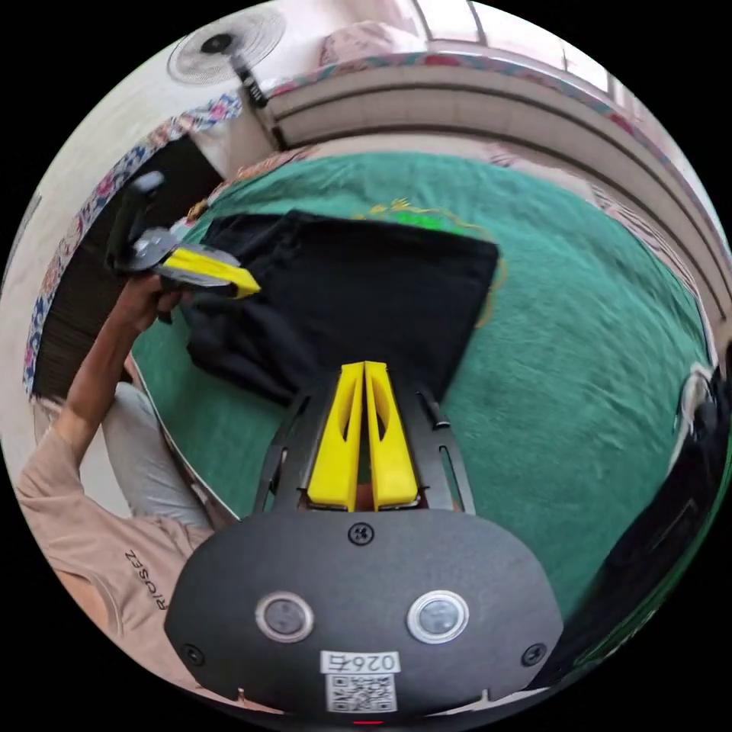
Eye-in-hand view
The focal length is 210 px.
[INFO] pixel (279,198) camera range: 110.5 cm
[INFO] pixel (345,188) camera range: 90.9 cm
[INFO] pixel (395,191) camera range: 79.8 cm
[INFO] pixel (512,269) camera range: 56.4 cm
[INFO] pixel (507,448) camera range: 45.4 cm
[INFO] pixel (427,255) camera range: 59.2 cm
